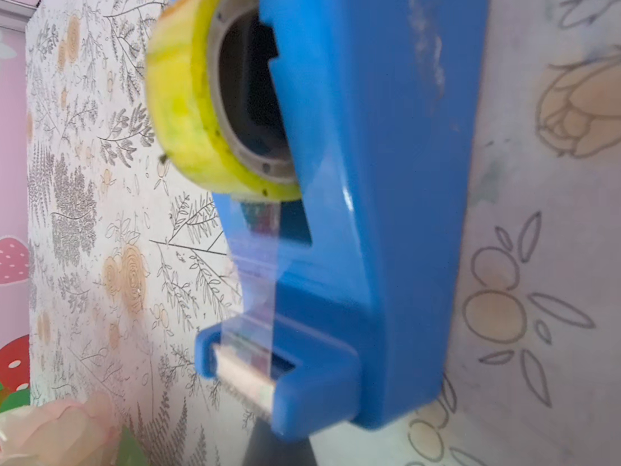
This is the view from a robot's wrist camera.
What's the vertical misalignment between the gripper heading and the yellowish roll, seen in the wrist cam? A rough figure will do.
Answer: up by 68mm
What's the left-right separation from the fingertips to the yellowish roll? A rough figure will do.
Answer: left by 16mm
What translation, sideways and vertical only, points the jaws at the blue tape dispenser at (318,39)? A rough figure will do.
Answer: right by 5mm, up by 84mm
